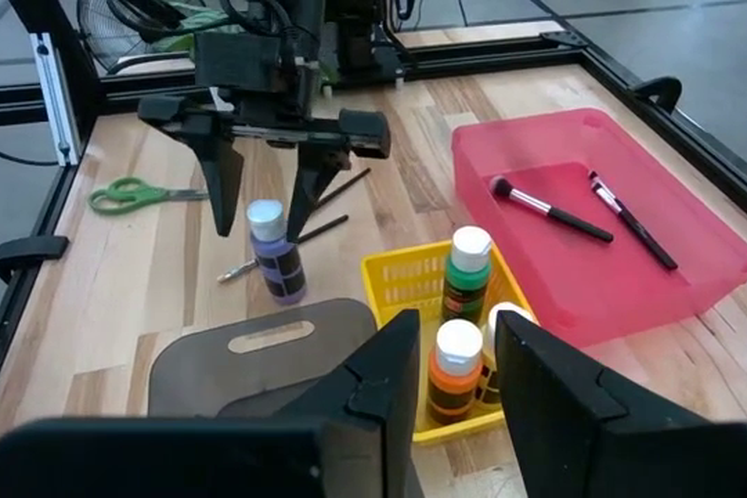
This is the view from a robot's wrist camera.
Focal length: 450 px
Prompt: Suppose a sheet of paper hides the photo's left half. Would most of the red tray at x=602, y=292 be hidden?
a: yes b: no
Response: b

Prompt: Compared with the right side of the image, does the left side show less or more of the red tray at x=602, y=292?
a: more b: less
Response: b

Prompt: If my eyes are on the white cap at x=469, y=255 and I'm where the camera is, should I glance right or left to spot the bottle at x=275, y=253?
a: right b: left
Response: b

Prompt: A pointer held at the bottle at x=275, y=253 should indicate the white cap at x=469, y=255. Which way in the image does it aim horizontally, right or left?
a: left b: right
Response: b

